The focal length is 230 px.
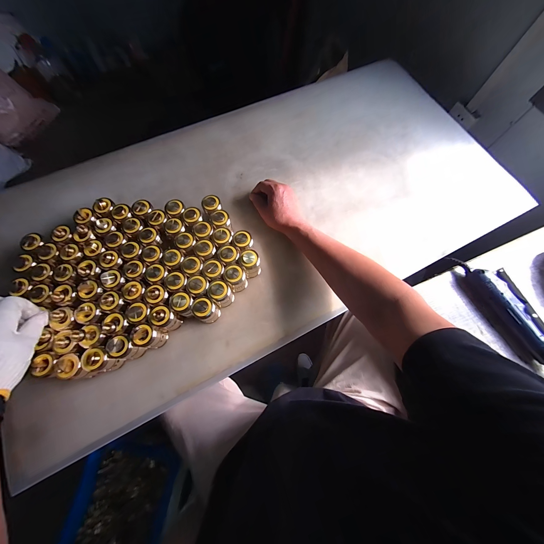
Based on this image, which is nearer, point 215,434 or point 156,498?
point 215,434

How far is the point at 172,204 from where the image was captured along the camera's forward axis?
1.506ft

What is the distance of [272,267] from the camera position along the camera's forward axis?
49.7 cm

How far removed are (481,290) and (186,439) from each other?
2.243ft

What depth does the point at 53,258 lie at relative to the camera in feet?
1.410

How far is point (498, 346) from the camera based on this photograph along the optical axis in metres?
0.448

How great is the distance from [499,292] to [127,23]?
2.552 meters

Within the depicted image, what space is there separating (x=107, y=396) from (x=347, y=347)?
19.82 inches

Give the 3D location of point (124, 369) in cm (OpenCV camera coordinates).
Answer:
(-26.4, 17.4, 42.0)

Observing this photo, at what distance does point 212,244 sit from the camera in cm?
44.3

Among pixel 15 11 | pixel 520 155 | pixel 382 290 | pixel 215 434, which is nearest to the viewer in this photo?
pixel 382 290

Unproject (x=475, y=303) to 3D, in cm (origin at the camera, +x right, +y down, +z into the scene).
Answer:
(41.1, 6.3, 47.4)

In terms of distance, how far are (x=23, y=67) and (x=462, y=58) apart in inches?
91.52

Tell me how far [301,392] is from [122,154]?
719mm

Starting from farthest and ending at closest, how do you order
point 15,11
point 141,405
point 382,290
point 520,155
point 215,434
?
point 15,11, point 520,155, point 215,434, point 141,405, point 382,290

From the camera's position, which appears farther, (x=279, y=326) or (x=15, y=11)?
(x=15, y=11)

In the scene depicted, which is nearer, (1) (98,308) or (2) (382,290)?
(2) (382,290)

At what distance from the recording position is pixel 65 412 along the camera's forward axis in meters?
0.397

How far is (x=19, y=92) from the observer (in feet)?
4.550

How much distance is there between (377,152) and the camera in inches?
23.59

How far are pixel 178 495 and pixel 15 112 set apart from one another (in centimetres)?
210.1

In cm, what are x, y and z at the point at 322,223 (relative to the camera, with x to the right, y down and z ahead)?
(11.3, -10.9, 53.0)

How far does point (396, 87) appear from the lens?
65.4 cm
